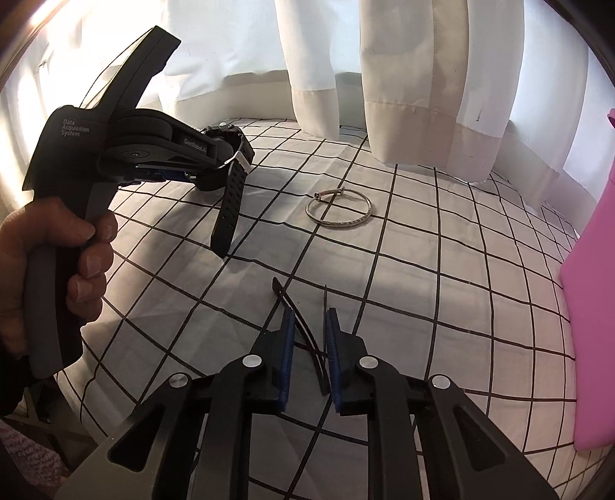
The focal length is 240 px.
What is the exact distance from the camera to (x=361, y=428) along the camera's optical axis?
8.7 centimetres

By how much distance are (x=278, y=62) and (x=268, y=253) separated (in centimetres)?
33.7

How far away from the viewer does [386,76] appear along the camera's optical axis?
17.6cm

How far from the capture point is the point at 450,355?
4.25 inches

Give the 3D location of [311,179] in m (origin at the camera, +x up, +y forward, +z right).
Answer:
(0.079, 0.213, 0.002)

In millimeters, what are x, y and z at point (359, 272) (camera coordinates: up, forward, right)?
(-6, 144, 31)

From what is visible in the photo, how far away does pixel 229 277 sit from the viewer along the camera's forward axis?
0.458ft

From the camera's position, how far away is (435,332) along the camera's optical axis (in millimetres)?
118

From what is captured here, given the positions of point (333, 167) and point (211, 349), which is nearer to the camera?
point (211, 349)

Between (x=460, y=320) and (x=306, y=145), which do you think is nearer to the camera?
(x=460, y=320)

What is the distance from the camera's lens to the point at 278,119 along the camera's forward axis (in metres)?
0.35

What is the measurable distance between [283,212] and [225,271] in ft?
0.22

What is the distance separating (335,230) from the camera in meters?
0.17

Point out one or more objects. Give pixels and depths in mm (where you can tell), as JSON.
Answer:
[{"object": "thin silver bangle", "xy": [339, 214]}, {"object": "bed", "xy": [442, 289], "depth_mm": 137}, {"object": "black hairpin", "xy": [308, 339], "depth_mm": 119}]

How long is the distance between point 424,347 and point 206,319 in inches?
4.79

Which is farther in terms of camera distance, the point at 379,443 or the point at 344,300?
the point at 344,300

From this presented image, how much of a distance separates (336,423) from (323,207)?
0.497ft

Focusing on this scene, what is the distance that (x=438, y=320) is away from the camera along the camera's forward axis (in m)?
0.12
